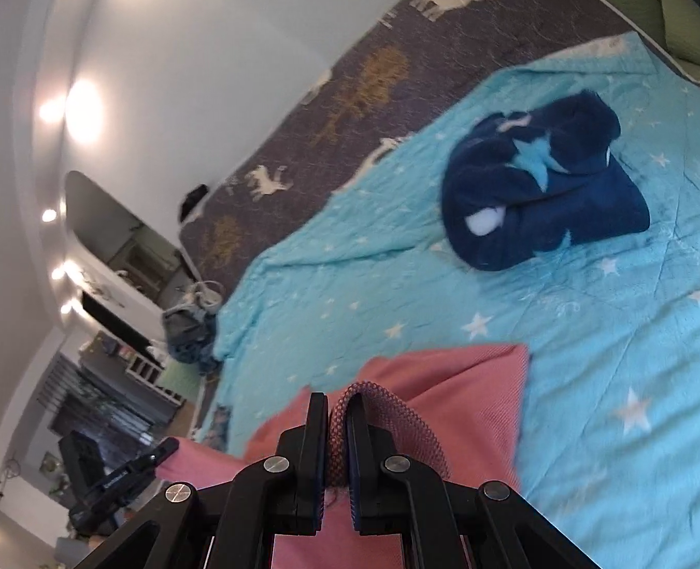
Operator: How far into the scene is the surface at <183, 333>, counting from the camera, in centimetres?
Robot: 122.8 centimetres
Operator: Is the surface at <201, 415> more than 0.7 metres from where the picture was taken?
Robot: yes
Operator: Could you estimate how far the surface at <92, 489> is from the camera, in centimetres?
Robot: 20.2 centimetres
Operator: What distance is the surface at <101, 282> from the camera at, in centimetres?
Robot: 260.0 centimetres
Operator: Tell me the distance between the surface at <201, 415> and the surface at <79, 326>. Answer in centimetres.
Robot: 348.5 centimetres
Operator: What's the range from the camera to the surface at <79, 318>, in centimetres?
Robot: 303.1 centimetres
